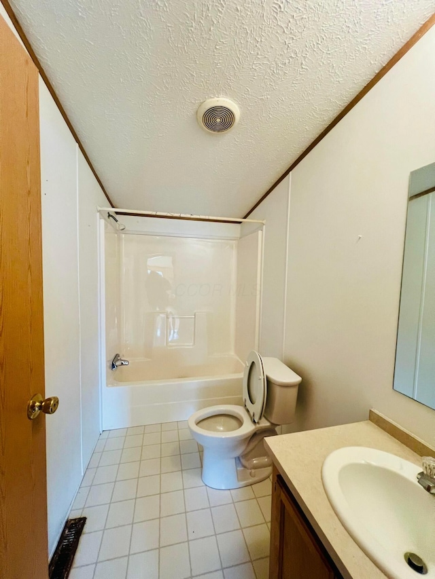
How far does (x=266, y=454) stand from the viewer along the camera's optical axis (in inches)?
63.1

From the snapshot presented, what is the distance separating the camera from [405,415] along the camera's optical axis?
2.90ft

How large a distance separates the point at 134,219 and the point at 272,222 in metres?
1.63

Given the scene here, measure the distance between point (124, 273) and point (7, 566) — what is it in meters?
2.45

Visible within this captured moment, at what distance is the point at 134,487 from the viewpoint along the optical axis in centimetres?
144

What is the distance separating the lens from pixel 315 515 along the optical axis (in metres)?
0.58

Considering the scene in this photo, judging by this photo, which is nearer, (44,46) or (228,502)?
(44,46)

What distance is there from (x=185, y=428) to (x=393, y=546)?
1.75 m

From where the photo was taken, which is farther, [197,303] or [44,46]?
[197,303]

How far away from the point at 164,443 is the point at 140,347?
1.24m

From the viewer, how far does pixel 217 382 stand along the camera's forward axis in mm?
2271

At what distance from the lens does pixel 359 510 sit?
68 cm

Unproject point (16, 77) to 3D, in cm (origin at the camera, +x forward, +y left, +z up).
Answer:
(60, 56, 60)

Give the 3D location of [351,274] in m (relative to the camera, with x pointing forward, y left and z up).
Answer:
(1.15, -0.72, 0.08)

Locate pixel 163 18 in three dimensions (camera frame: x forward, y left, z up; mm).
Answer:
(792, 199, 999)

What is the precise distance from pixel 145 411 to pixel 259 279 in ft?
5.75

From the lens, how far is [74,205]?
1.34m

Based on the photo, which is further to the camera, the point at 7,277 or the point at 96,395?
the point at 96,395

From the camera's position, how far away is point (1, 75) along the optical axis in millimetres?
537

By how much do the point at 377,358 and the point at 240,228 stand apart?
7.36ft

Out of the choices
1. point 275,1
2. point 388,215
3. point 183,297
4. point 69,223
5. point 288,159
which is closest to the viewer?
point 275,1

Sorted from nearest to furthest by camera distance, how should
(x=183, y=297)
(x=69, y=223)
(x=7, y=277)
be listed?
(x=7, y=277) < (x=69, y=223) < (x=183, y=297)

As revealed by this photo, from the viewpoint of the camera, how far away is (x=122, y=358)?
263cm
